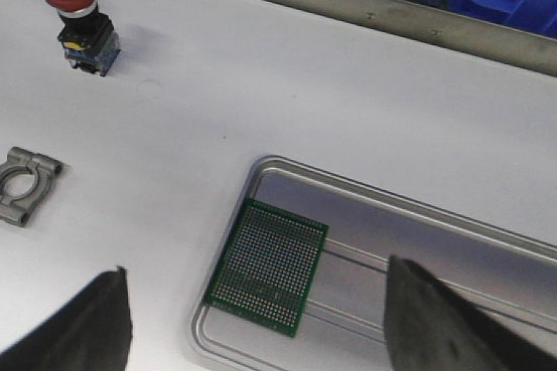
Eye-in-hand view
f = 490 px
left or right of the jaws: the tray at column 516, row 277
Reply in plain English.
Pretty sure it's right.
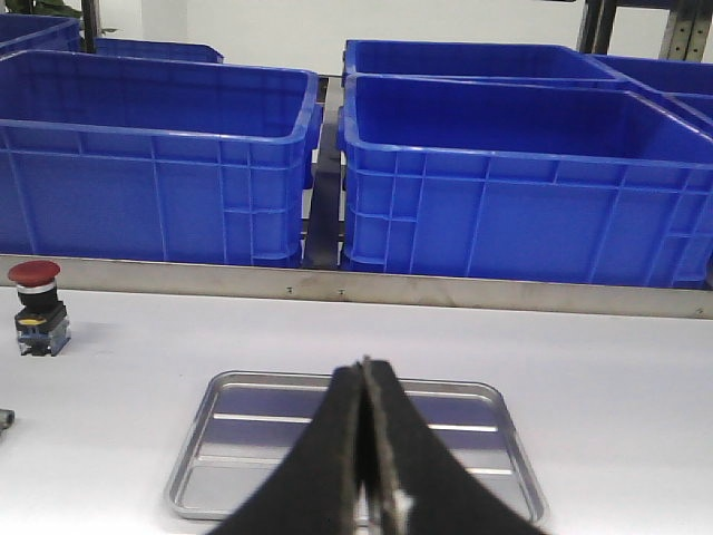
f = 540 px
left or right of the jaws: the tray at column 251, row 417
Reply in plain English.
Pretty sure it's left.
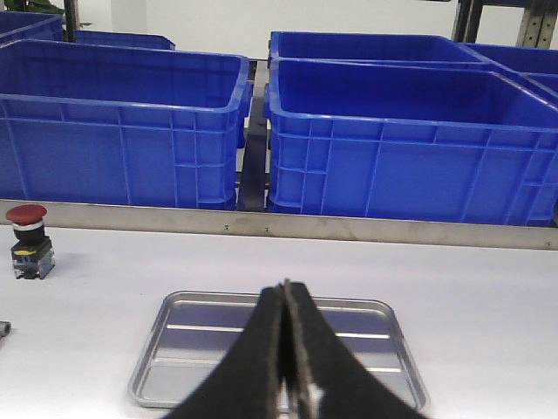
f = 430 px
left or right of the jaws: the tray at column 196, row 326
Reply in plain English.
Pretty sure it's left.
